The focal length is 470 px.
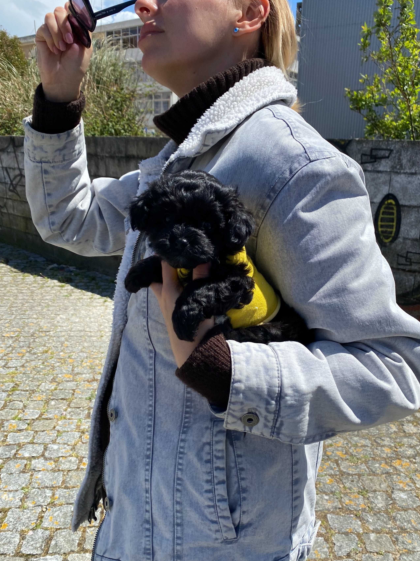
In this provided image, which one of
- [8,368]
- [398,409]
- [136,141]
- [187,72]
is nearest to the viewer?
[398,409]

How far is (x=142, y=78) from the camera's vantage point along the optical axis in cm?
1216

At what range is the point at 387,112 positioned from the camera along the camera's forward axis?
28.4 feet

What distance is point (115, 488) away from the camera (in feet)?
4.33

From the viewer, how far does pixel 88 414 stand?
428 centimetres

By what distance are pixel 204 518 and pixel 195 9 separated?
1411 mm

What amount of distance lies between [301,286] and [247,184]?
297 mm

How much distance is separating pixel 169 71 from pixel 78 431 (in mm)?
3320

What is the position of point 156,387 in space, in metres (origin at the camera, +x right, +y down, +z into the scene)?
(-0.14, 0.29, 1.27)

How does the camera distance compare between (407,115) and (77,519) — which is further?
(407,115)

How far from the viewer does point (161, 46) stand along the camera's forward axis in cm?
147

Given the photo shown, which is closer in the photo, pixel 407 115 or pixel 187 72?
pixel 187 72

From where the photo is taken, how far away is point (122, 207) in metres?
1.82

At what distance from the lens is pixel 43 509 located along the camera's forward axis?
124 inches

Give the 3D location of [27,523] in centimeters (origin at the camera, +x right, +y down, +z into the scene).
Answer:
(-119, 157, 305)

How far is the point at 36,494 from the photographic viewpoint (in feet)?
10.8

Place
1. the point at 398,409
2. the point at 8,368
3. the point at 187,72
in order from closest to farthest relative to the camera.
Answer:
the point at 398,409 → the point at 187,72 → the point at 8,368

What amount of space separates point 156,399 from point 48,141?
0.99 metres

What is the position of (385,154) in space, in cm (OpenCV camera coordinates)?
(191, -137, 520)

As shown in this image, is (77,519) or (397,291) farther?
(397,291)

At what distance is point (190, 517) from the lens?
1.18m

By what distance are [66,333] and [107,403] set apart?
4788 millimetres

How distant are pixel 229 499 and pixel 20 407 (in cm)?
371
